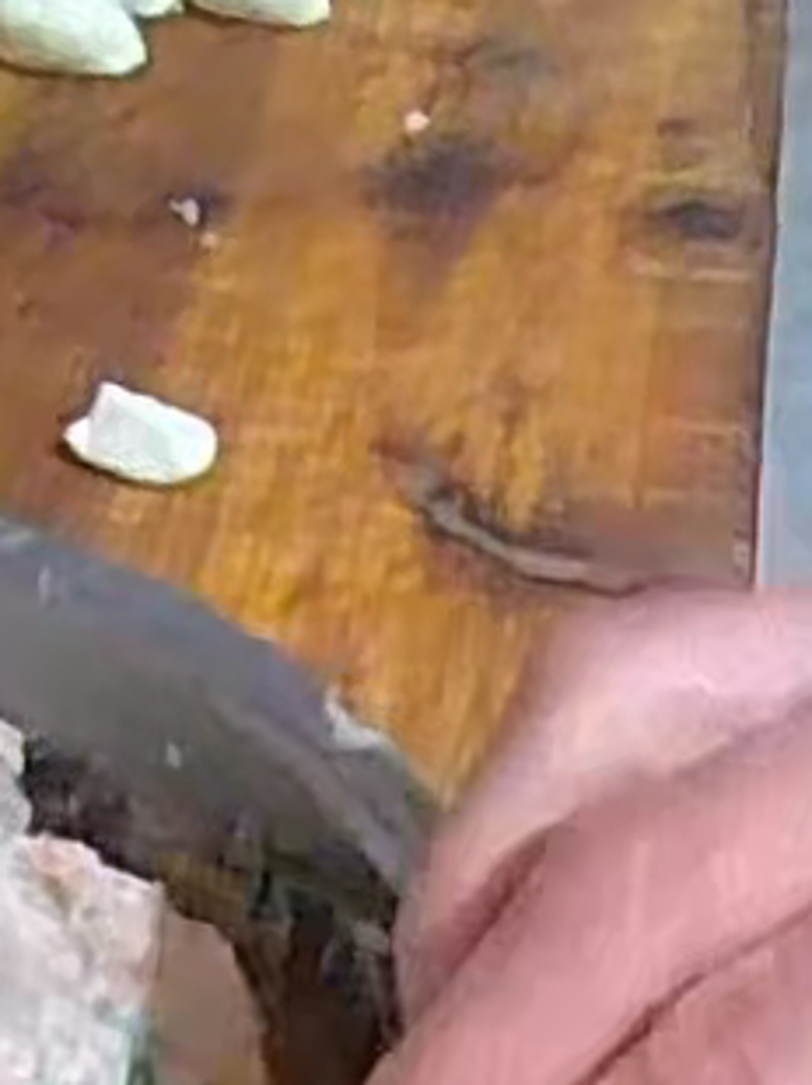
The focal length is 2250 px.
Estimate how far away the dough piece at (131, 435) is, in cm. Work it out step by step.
Edge pixels: (79, 415), (212, 469)
Actual size ≈ 3.1 cm
Size in pixels = √((212 − 79)² + (469 − 415)²) = 144 px
Distance from the camera = focal length × actual size ÷ size in pixels = 2250 × 3.1 ÷ 144 = 48.4 cm
